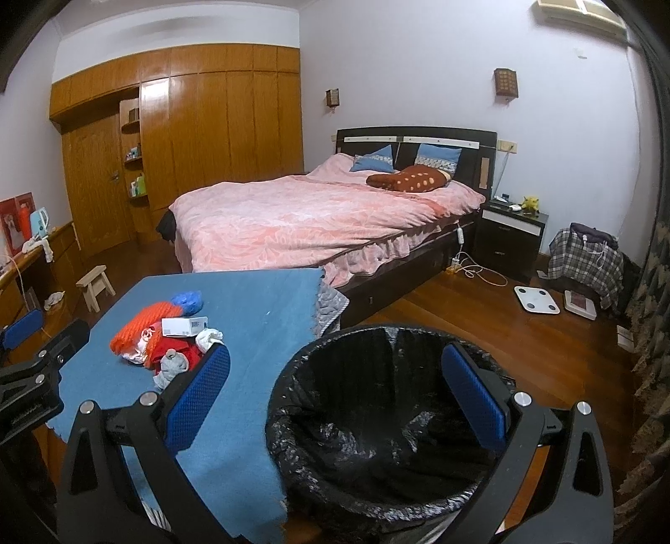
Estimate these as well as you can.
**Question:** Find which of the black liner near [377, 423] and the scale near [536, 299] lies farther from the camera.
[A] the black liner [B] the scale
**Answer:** [B] the scale

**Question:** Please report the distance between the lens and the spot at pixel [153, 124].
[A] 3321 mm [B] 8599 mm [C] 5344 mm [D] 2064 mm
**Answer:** [D] 2064 mm

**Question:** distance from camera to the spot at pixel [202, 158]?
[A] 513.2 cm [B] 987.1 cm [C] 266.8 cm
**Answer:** [C] 266.8 cm

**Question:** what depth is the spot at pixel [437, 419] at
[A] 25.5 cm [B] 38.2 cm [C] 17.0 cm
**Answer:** [B] 38.2 cm

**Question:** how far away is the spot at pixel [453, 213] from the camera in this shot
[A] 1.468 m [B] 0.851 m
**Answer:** [A] 1.468 m

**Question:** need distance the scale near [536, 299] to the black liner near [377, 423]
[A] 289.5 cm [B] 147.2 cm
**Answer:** [B] 147.2 cm

